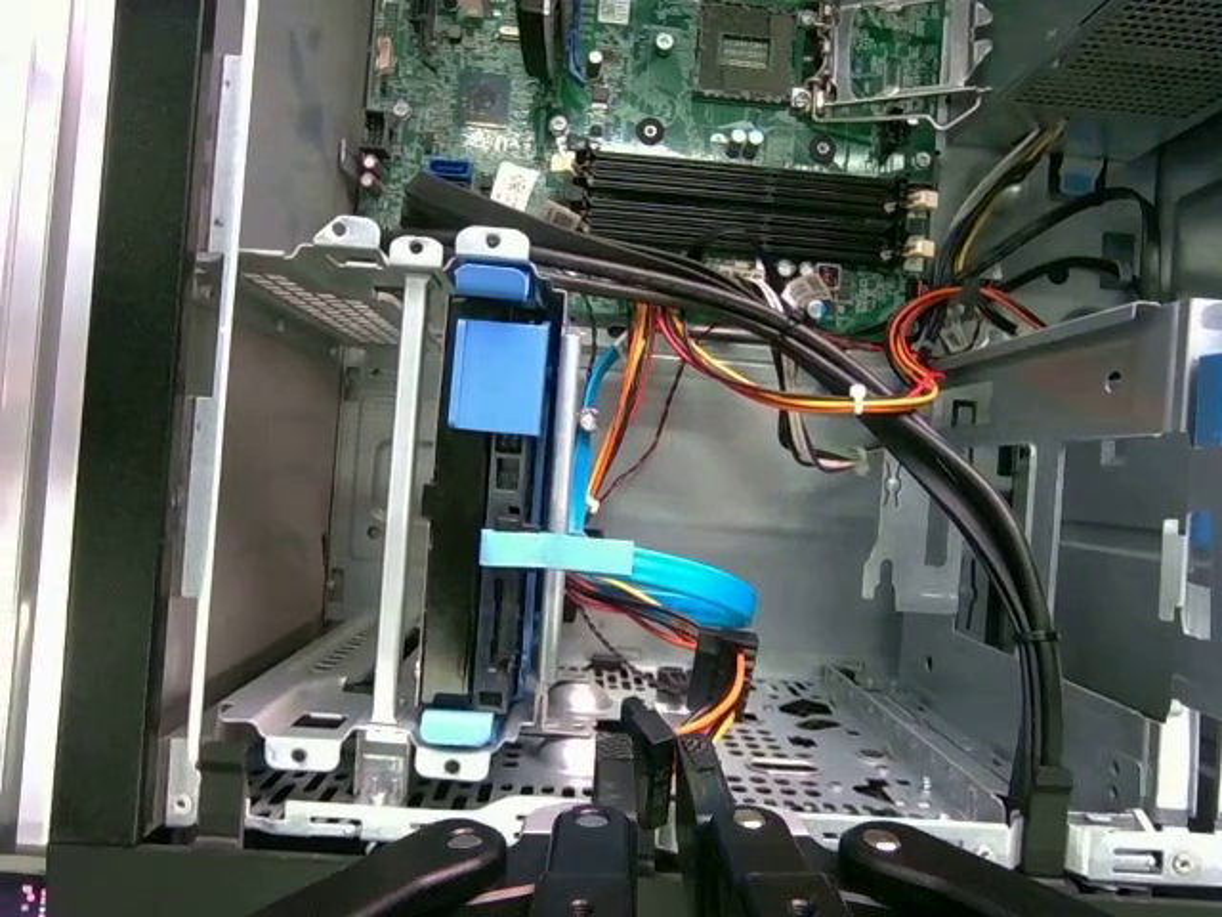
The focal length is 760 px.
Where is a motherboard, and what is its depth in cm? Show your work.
Pixel: (711, 132)
Edges: (366, 114), (935, 169)
Size in pixels = sqrt((935 - 366)^2 + (169 - 114)^2) = 572 px
True size: about 24.2 cm
Depth = focal length * true size / size in pixels = 760 * 24.2 / 572 = 32.2 cm
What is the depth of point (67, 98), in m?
0.329
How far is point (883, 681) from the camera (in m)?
0.334
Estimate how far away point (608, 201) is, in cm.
31.2
